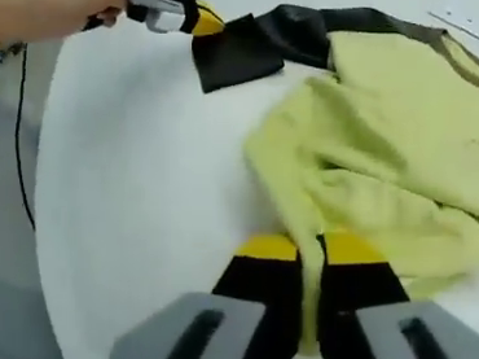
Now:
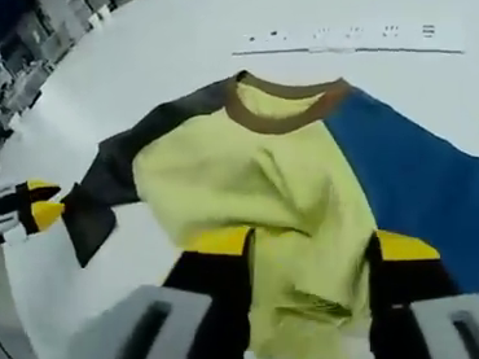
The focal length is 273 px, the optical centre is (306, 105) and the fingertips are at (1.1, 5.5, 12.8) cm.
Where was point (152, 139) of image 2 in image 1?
[355, 28]
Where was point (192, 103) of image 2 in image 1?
[400, 25]
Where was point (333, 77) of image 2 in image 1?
out of view
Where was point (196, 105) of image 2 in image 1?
[404, 29]
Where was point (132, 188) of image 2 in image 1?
[320, 53]
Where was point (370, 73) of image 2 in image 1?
out of view
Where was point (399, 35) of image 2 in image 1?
out of view
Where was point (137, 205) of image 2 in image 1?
[313, 69]
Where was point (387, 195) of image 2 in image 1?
out of view
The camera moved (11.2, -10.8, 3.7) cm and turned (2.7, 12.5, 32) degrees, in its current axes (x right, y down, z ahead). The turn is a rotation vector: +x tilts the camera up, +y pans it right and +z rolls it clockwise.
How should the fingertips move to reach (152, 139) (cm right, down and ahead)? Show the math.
Match in image 1: (355, 28)
Lens distortion: too large to triangulate
Depth by eye ≈ 26.5 cm
Right of the camera ≈ -17.1 cm
Down from the camera ≈ 3.7 cm
Offset = (right, down, depth) - fingertips = (-17.1, 3.7, 26.5) - (1.1, 5.5, 12.8) = (-18.2, -1.8, 13.7) cm
Would the fingertips close on that exact spot? no
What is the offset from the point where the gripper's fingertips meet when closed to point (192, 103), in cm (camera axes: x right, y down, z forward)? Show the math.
Match in image 1: (400, 25)
Lens distortion: too large to triangulate
Depth by eye ≈ 29.7 cm
Right of the camera ≈ -13.3 cm
Down from the camera ≈ -0.3 cm
Offset = (right, down, depth) - fingertips = (-13.3, -0.3, 29.7) - (1.1, 5.5, 12.8) = (-14.4, -5.8, 16.9) cm
Would the fingertips close on that exact spot? no
